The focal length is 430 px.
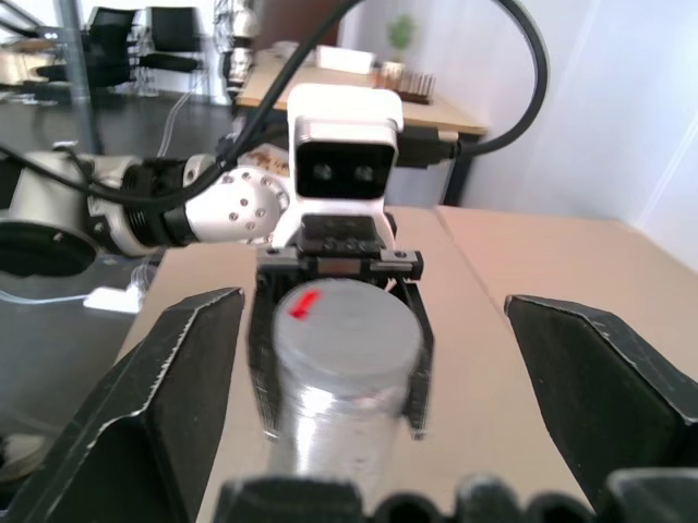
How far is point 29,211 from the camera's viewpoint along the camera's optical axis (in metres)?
0.24

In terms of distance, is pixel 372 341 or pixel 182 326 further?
pixel 372 341

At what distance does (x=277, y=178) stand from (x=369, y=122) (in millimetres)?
109

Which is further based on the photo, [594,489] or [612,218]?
[612,218]

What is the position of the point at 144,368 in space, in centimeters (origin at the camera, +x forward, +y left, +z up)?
(6.3, 2.9, -1.6)

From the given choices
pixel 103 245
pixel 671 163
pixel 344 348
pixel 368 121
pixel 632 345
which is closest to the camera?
pixel 632 345

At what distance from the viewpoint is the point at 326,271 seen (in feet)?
0.61

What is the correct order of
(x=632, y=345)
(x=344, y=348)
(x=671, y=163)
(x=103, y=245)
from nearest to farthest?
(x=632, y=345), (x=344, y=348), (x=103, y=245), (x=671, y=163)

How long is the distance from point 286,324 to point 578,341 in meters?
0.08

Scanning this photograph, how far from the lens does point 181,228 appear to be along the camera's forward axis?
27.7 centimetres

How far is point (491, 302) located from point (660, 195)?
48.3cm

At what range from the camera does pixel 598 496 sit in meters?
0.07

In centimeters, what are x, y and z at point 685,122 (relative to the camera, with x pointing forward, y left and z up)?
(73.1, -58.9, 24.0)

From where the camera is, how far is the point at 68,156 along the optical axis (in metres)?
0.27

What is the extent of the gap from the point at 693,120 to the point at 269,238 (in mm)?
812

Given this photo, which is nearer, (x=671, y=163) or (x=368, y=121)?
(x=368, y=121)

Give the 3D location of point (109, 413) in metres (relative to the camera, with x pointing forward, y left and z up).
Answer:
(0.057, 0.031, -0.020)

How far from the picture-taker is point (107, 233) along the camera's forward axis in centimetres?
27.2

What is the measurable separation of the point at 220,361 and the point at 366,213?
0.13 meters

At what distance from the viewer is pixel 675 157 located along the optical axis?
2.442ft

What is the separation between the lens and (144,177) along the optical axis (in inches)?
10.72

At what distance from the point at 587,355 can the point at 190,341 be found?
0.07m

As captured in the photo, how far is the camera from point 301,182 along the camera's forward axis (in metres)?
0.19
